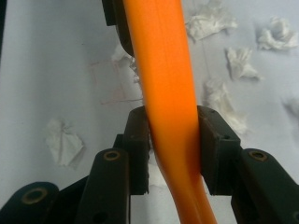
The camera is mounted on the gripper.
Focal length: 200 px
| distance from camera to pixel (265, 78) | 0.209 m |
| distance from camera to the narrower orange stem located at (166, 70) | 0.083 m |
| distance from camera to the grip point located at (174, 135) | 0.087 m |
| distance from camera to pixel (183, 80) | 0.084 m |
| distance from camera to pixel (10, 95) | 0.183 m |
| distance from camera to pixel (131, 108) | 0.189 m |
